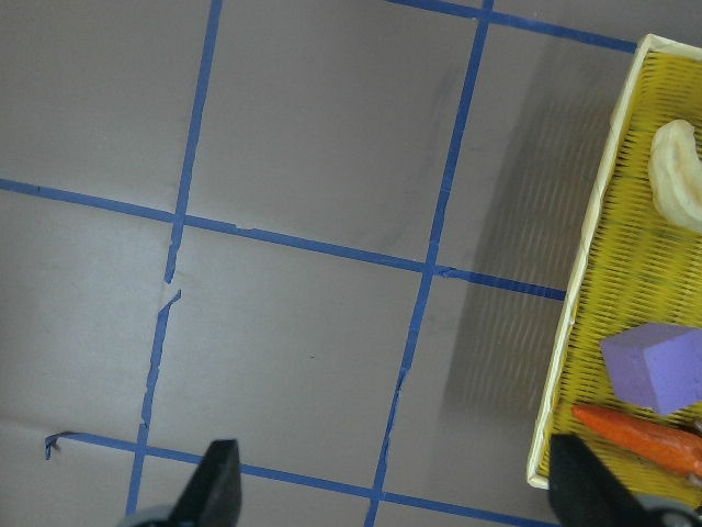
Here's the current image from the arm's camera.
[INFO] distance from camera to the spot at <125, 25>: 46 cm.
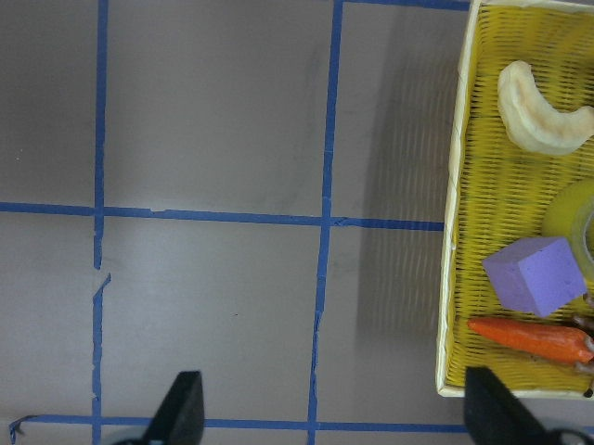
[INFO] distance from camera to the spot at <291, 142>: 46 cm.
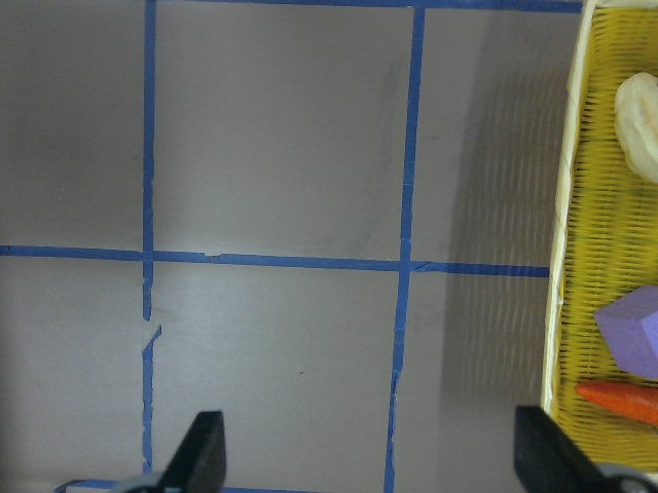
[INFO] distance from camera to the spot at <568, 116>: 36 cm.
